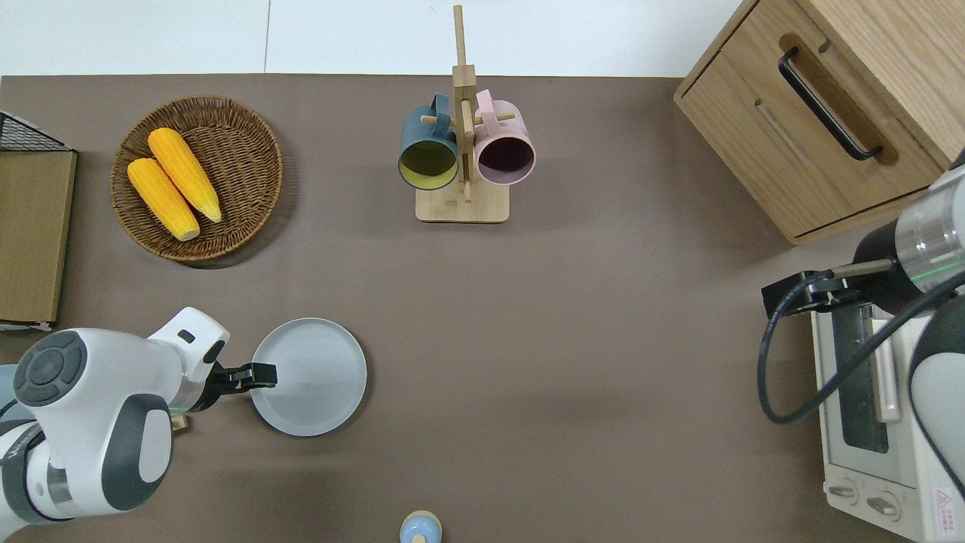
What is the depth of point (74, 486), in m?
0.469
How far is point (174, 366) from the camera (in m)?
0.582
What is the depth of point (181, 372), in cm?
59.0
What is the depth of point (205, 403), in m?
0.660
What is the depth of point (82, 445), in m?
0.470
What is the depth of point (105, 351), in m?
0.491
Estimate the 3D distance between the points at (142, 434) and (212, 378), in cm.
16.2
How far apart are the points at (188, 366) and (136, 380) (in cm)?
8.3
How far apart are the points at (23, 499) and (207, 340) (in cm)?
21.2
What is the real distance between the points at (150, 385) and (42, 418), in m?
0.091
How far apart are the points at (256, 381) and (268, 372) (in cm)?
4.3
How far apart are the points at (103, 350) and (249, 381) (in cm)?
22.5
